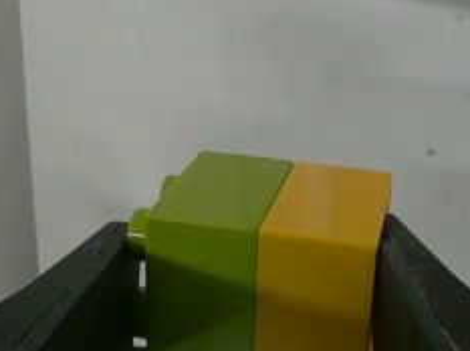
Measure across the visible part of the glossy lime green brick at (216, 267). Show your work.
True size ≈ 1.8 cm
Edge pixels: (146, 254), (255, 275)
Apparent size = √((255 − 146)² + (275 − 254)²) = 111 px
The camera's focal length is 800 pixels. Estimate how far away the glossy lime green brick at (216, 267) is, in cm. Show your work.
Depth = focal length × true size ÷ apparent size = 800 × 1.8 ÷ 111 = 13.0 cm
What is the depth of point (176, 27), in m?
0.427
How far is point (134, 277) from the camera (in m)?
0.136
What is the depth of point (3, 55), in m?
0.715
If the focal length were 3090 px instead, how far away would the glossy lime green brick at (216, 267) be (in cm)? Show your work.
Depth = focal length × true size ÷ apparent size = 3090 × 1.8 ÷ 111 = 50.1 cm
